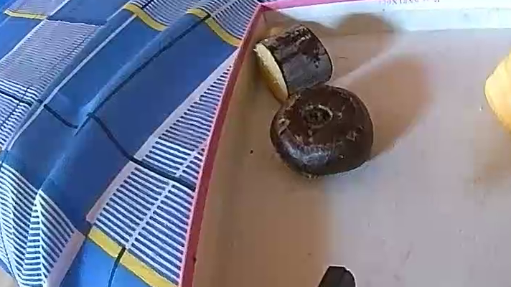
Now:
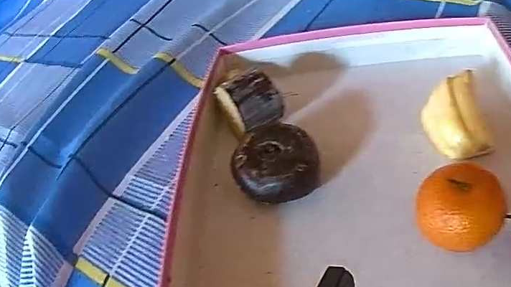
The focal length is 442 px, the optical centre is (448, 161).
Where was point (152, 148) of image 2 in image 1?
[180, 109]
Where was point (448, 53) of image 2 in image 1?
[510, 24]
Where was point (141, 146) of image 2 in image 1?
[168, 106]
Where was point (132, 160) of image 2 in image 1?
[157, 121]
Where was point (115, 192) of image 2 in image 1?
[136, 156]
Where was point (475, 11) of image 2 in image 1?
out of view
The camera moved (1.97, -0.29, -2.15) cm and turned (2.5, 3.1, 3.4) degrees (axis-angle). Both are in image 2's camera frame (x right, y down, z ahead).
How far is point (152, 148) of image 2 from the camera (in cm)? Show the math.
Same point in image 1: (180, 109)
Lens distortion: too large to triangulate
Depth by eye ~ 23.7 cm
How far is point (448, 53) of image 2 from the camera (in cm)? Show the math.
Same point in image 1: (510, 24)
Lens distortion: small
Corrected for the turn = (510, 24) rotated by (-2.5, -3.1, -3.4) degrees = (478, 43)
Parallax in x = 478 - 448 = 30 px
Pixels from centre = 478 - 448 = 30 px
Depth = (focal length * move right - pixels from centre * move ahead) / parallax = (442 * 1.97 - 30 * (-2.15)) / 30 = (870.74 - (-64.5)) / 30 = 935.24 / 30 = 31.2 cm
